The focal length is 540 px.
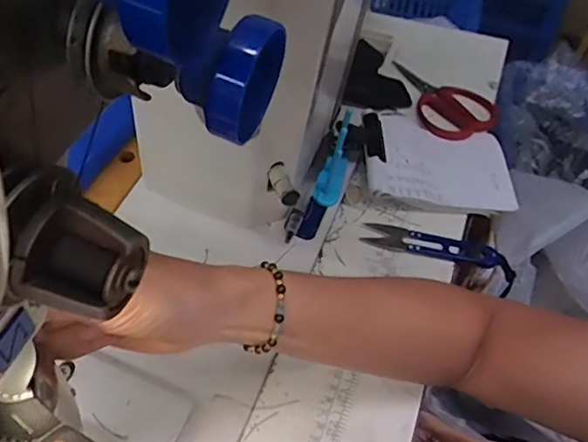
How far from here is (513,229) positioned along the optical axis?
680 millimetres

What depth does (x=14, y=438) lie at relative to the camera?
19.5 cm

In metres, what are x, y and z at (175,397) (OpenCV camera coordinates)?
(-0.085, 0.126, 0.388)

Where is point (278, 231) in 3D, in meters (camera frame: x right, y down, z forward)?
(-0.014, 0.010, 0.492)

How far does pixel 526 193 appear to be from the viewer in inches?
25.81

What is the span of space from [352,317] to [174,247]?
200mm

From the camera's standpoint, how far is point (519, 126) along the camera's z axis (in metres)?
1.00

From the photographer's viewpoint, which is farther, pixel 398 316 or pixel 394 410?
pixel 394 410

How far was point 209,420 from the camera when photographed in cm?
38.7

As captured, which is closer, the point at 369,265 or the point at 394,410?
the point at 394,410

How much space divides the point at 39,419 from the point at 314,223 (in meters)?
0.33

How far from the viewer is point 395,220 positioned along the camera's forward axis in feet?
1.68

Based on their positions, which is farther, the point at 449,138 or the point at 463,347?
the point at 449,138

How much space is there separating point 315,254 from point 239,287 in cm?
21.7

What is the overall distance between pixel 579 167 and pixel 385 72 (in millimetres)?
655

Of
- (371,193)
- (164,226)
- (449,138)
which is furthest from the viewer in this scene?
(449,138)

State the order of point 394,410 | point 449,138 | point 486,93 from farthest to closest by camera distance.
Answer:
point 486,93 → point 449,138 → point 394,410

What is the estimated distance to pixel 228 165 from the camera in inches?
16.38

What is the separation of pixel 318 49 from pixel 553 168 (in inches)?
35.83

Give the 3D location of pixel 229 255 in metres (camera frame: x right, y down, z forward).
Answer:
(-0.055, 0.030, 0.465)

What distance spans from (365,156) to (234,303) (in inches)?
11.48

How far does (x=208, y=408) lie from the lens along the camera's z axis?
391 mm

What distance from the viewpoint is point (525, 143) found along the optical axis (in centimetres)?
105.1
